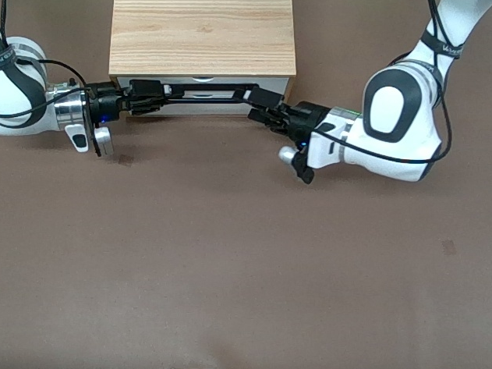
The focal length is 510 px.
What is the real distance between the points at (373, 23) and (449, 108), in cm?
26.4
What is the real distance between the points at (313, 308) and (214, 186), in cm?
31.6
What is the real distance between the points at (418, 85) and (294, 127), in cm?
21.3
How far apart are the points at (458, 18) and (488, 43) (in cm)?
51.6
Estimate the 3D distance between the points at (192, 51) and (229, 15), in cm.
10.5
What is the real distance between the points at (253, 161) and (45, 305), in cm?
52.0
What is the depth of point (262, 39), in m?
0.962
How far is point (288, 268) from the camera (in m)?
1.035
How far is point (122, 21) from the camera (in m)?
0.973
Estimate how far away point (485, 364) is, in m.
0.976
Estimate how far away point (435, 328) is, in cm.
99.5
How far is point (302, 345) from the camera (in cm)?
98.7
